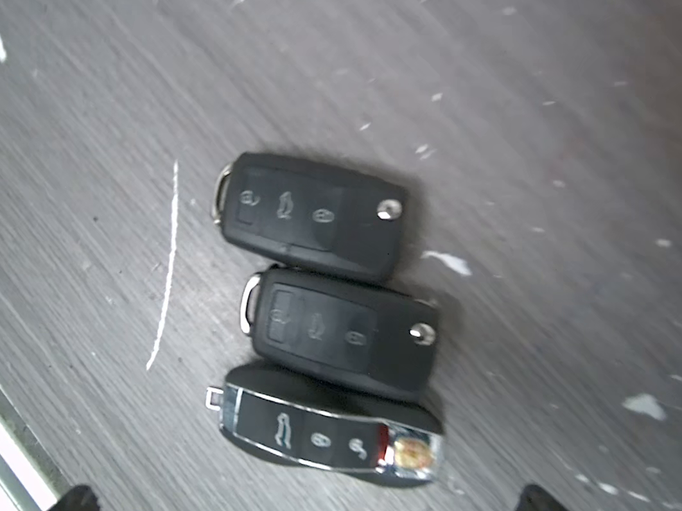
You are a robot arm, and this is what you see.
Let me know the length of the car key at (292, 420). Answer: about 8.9 cm
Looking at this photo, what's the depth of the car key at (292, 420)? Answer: about 14.0 cm
